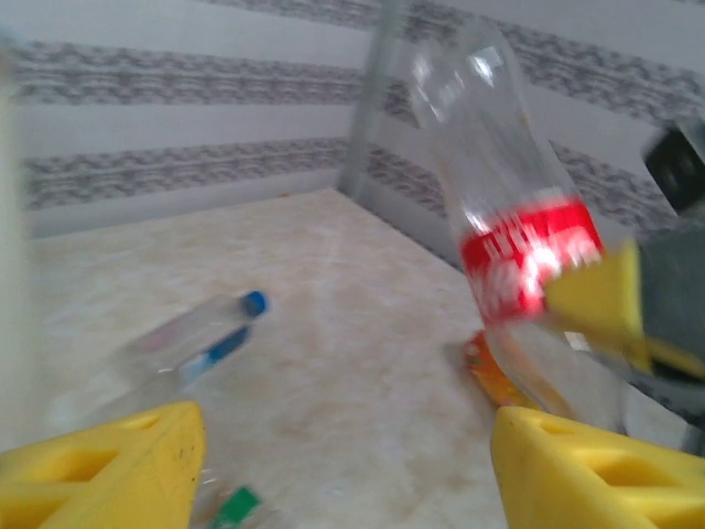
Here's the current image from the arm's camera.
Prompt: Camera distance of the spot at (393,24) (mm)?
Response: Approximately 780 mm.

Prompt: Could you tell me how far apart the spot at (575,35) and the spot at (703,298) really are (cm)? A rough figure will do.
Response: About 59 cm, straight-line.

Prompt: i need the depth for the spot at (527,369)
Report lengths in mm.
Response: Close to 190 mm.

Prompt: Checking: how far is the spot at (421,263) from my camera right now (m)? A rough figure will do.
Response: About 0.74 m.

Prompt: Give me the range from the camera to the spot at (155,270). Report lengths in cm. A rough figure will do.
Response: It's 56 cm away.

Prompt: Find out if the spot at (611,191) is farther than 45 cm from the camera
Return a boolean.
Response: true

